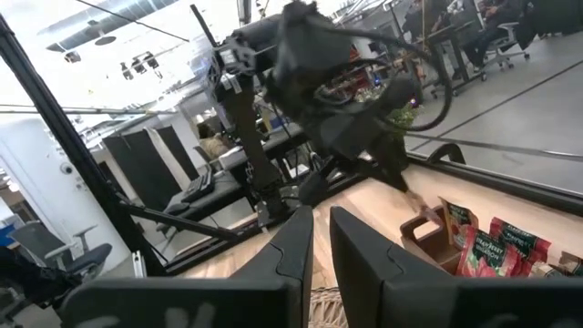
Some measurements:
The distance from the camera to the spot at (x=553, y=21) minus the distance to the spot at (x=394, y=222) comes out to 312 cm.
In camera coordinates, the spot at (x=498, y=270) has a depth of 28 cm.
Comparing the spot at (x=58, y=43) and the spot at (x=501, y=130), the more distant object is the spot at (x=58, y=43).
The spot at (x=518, y=100) has a depth from the camera of 311 cm.
